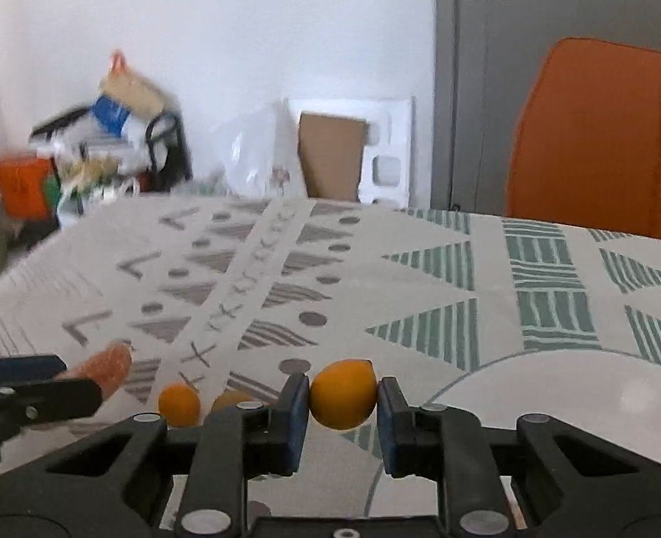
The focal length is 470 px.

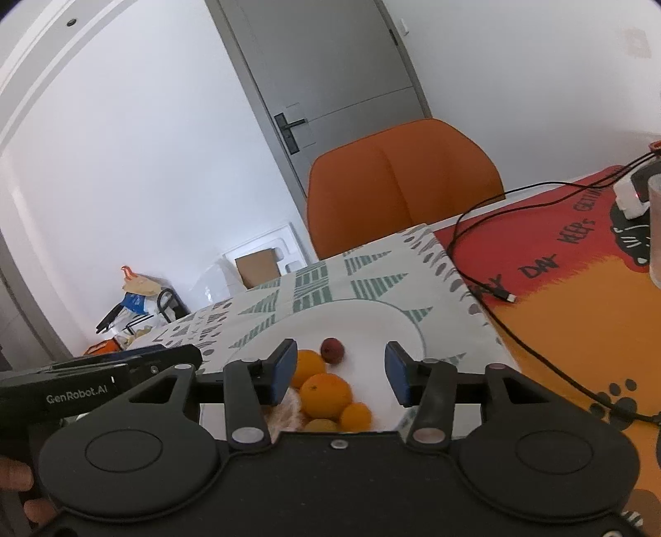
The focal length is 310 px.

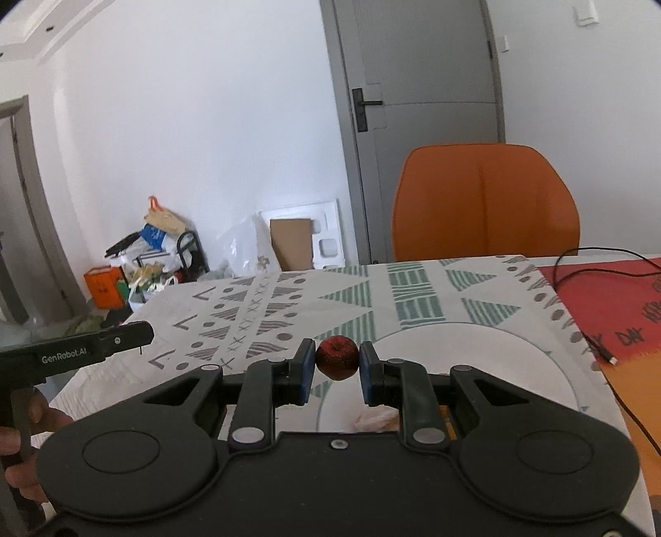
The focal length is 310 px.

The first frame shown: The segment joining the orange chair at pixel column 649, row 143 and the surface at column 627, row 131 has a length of 2 in.
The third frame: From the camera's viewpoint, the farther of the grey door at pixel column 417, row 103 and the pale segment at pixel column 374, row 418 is the grey door.
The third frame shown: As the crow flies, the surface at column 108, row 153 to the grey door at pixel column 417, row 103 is 80 in.
